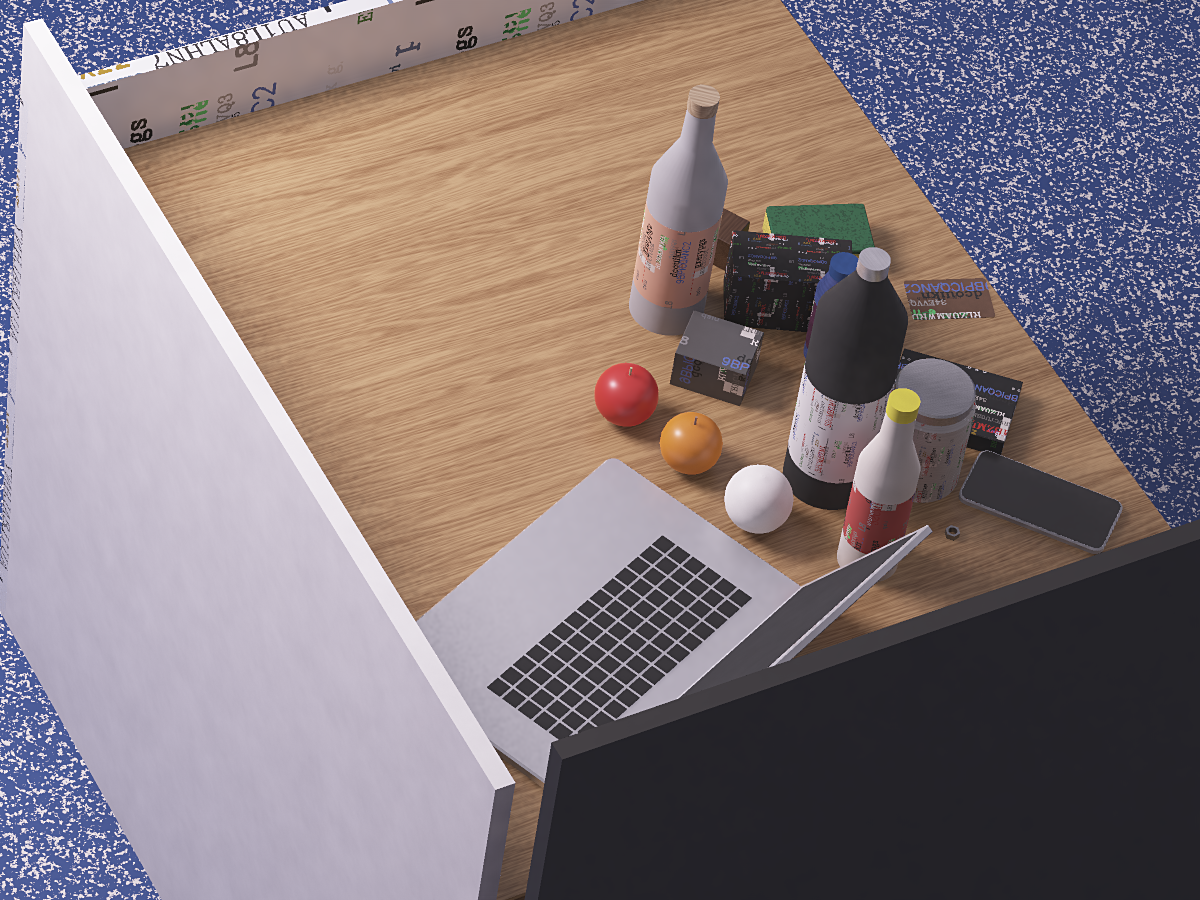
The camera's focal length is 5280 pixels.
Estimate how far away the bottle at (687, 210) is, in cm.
514.1
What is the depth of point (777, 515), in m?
5.08
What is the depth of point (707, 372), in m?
5.21
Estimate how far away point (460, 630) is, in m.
4.98
